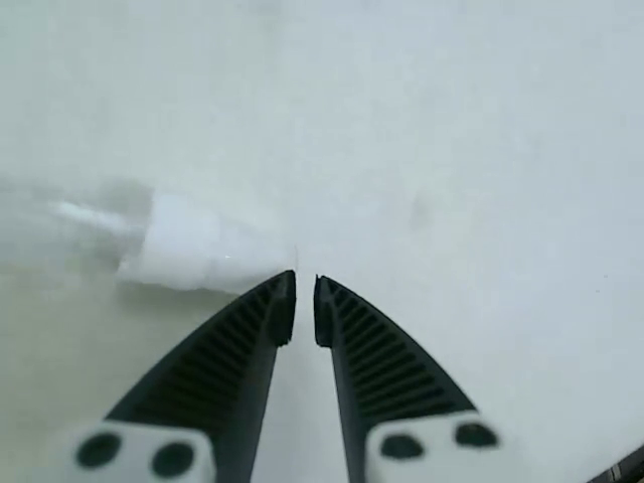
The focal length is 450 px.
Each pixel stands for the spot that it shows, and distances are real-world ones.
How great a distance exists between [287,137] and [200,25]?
0.041 m

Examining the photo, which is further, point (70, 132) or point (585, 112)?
point (585, 112)

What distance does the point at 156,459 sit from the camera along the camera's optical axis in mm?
74

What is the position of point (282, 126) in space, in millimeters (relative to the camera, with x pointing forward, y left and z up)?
(145, 16, 37)

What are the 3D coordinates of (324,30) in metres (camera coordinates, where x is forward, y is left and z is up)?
(0.147, 0.002, 0.068)

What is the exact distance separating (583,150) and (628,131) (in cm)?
2.4

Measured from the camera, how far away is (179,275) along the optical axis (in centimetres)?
14.2

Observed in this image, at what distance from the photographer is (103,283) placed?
0.458 feet

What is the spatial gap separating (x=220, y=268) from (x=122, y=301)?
0.105 feet

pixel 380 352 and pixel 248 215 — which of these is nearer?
pixel 380 352

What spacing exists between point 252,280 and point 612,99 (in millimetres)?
157

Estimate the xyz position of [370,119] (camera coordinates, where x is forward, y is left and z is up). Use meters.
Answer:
(0.153, -0.013, 0.041)

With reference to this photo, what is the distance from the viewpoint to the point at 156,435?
7.8 centimetres

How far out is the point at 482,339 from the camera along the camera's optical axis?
0.577ft

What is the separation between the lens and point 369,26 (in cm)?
15.1

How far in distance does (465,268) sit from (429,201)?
3.0cm

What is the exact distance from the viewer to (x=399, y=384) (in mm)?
95

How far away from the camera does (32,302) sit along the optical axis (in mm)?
133

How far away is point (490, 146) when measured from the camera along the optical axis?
0.547ft
